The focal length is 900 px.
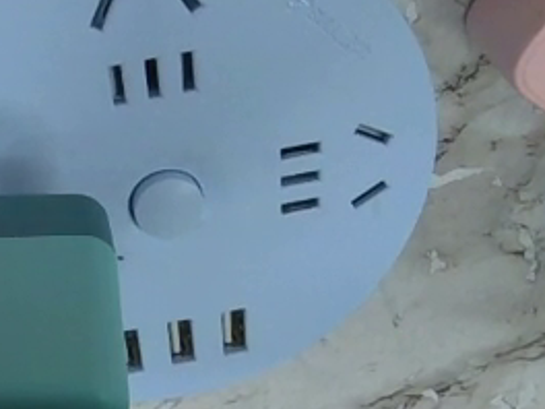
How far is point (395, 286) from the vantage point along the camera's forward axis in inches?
9.67

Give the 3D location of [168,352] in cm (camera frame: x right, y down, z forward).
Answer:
(-2.3, 3.3, 19.7)

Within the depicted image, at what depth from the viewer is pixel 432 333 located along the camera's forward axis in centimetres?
25.9

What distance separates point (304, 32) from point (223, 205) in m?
0.036

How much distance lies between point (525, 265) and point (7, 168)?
14.8 cm

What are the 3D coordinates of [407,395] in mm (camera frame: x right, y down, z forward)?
(39, 57, 271)

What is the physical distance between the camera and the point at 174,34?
0.518ft

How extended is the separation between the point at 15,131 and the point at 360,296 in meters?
0.086

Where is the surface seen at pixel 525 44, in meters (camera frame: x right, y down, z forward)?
(0.045, -0.029, 0.184)

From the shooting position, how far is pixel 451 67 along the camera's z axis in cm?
21.3

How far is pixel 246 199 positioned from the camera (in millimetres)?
181

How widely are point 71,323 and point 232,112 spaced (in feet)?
0.197

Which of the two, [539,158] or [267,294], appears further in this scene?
[539,158]

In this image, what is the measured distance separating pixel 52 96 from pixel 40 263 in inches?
1.50

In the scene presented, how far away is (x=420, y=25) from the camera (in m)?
0.206

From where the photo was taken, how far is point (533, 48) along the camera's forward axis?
18.3 cm

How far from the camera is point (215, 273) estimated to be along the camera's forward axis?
0.188 m

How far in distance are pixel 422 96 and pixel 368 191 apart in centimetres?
2.1

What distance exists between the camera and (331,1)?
163 millimetres

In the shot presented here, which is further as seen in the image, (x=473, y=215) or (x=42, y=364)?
(x=473, y=215)

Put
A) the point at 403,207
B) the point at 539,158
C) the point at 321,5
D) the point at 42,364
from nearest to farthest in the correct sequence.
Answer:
the point at 42,364, the point at 321,5, the point at 403,207, the point at 539,158

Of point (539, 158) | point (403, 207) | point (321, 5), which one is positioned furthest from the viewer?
point (539, 158)

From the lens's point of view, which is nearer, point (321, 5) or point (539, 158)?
point (321, 5)
